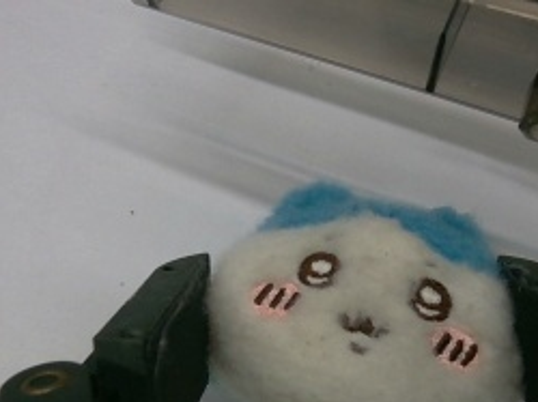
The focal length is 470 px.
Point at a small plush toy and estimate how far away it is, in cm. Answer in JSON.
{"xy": [366, 353], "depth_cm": 7.2}
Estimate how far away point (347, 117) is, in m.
0.141
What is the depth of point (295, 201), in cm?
8.7
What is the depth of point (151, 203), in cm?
13.4
